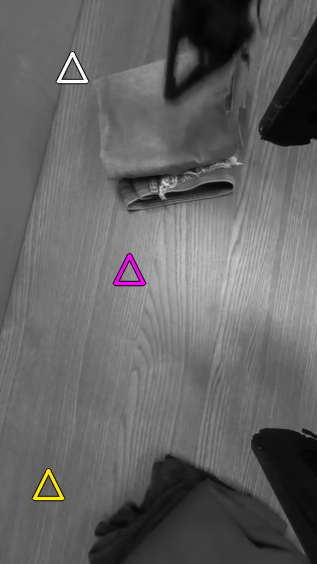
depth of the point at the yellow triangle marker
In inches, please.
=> Approx. 19.1 inches
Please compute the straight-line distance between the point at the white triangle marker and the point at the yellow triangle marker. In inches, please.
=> Approx. 30.4 inches
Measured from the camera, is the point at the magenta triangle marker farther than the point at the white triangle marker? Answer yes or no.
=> No
